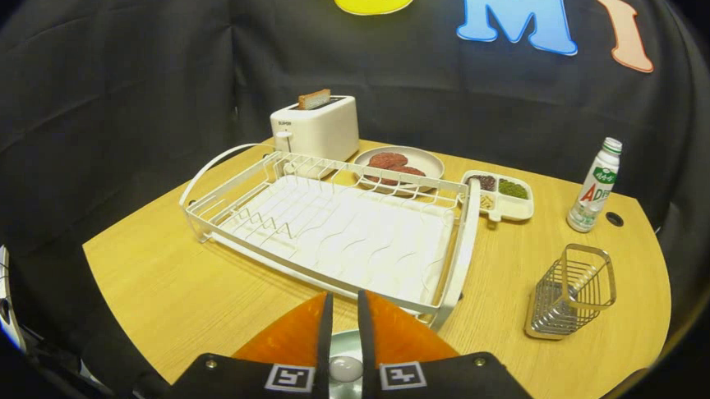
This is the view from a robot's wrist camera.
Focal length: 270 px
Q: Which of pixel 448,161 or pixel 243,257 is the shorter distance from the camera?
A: pixel 243,257
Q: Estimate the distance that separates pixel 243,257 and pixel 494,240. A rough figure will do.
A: 394 mm
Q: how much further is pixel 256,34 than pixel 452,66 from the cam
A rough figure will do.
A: 140 mm
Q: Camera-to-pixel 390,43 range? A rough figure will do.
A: 644 mm
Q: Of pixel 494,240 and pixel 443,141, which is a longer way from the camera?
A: pixel 443,141
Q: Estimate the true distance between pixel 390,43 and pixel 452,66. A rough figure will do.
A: 192 mm
